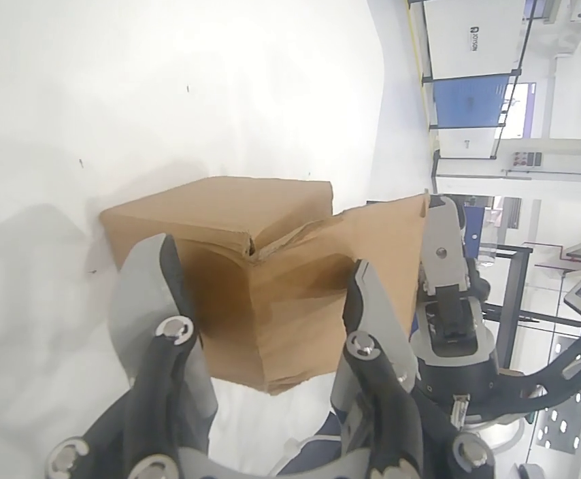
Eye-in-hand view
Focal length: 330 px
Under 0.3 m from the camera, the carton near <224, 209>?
Yes.
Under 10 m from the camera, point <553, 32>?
Yes.
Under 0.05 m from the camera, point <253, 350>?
No.
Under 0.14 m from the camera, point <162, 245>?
Yes.
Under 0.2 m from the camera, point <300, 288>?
Yes.
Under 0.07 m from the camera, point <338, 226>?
No.
